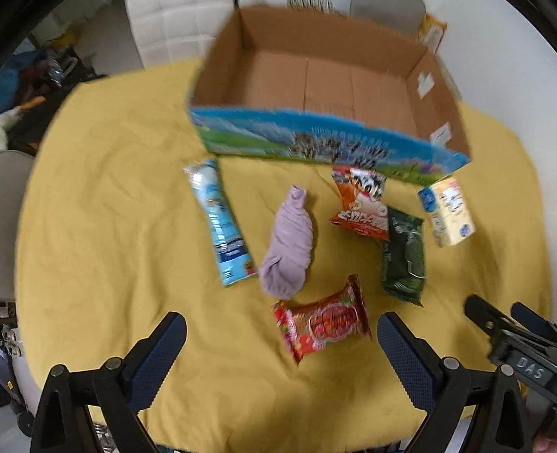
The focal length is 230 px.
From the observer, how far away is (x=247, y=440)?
21.8cm

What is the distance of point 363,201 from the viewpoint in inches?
10.69

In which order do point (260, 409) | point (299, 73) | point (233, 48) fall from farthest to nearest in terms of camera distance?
point (299, 73), point (233, 48), point (260, 409)

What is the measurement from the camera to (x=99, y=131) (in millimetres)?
291

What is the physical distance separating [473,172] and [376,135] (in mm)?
273

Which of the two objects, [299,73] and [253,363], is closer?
[253,363]

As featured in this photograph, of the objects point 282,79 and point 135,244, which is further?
point 282,79

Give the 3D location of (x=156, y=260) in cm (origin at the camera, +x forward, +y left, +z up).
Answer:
(26.2, 15.3, -4.1)

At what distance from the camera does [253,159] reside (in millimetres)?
288

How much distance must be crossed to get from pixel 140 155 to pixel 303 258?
270mm

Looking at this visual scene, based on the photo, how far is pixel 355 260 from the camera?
0.269m

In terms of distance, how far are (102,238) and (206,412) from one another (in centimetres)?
28.0

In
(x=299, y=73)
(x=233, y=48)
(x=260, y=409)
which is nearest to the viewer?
(x=260, y=409)

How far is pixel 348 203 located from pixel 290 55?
27.6 cm

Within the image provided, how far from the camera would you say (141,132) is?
0.294 m

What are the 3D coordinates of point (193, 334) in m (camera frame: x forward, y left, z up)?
(0.246, 0.103, -0.129)

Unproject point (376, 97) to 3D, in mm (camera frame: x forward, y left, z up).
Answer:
(322, -161, 218)

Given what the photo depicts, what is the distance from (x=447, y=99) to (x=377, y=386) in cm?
41.3

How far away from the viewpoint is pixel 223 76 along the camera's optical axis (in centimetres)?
27.7

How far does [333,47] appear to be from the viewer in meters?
0.293

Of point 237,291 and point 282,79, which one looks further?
point 282,79

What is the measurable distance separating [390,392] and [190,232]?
0.344 meters

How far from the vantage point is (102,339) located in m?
0.233
